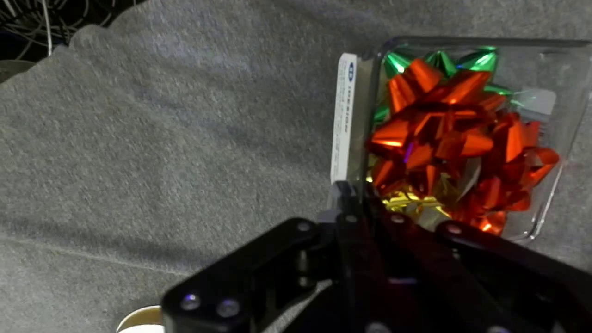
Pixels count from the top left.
The distance between the lens and the spot at pixel (379, 121) is 16.5 cm.
The distance between the lens and the gray tablecloth at (185, 162) is 25.1 cm.
The distance between the lens and the spot at pixel (196, 175) is 25.4 cm.
The distance between the lens and the spot at pixel (106, 27) is 22.6 cm.
The distance between the lens and the spot at pixel (385, 103) is 16.2 cm.
